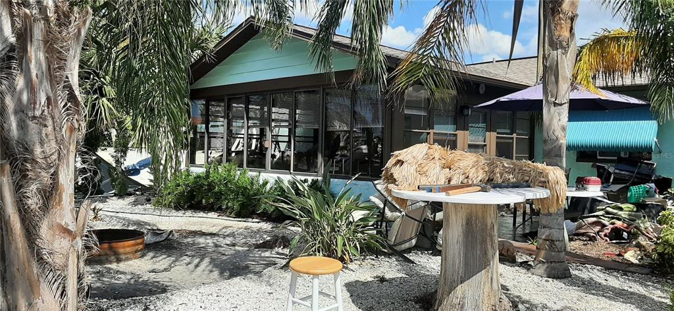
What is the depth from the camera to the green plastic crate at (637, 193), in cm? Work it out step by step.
Opposite edges: (627, 193), (649, 193)
Real size parallel to the image plane ~ 31.9 cm
Apparent size = 649 - 627 = 22 px
Focal length ~ 470 px
Distance = focal length * real size / apparent size = 470 * 31.9 / 22 = 681.5 cm
